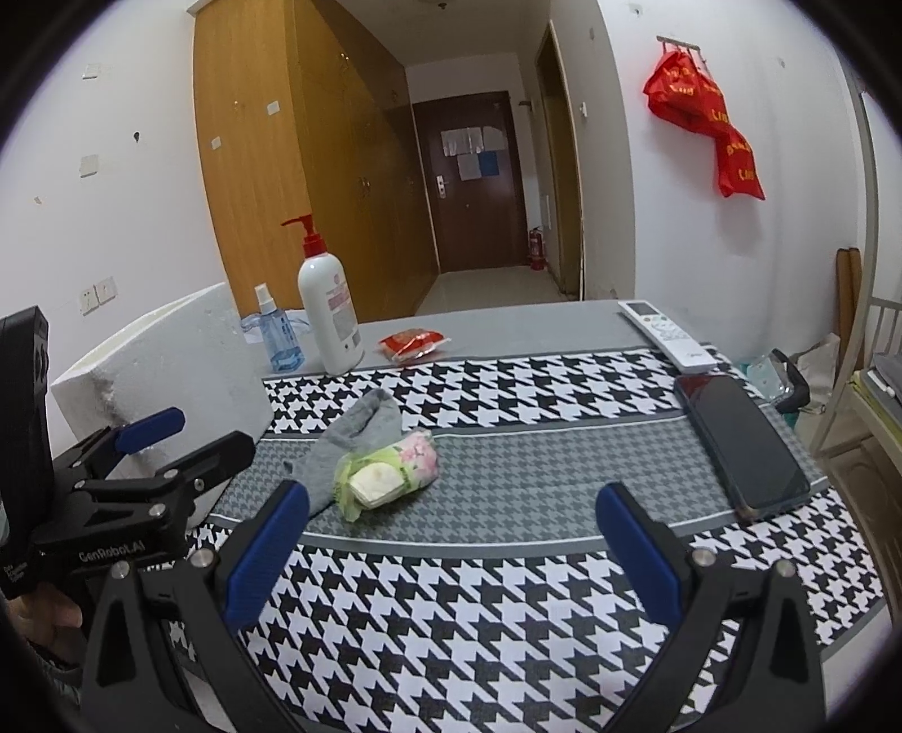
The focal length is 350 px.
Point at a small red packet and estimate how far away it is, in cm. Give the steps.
Pixel: (411, 344)
Edges: (385, 353), (442, 334)
Size in pixels = sqrt((442 - 385)^2 + (353 - 334)^2) = 60 px
True size ≈ 7.3 cm
Depth = focal length * true size / size in pixels = 350 * 7.3 / 60 = 42.6 cm
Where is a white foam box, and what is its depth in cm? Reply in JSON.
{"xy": [186, 357], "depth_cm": 22.4}
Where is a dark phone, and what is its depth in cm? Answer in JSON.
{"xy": [737, 451], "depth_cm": 18.9}
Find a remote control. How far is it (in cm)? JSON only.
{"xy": [690, 357], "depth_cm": 29.5}
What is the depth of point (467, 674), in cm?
12.5
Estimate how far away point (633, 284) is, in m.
1.176
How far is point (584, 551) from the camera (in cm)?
17.5
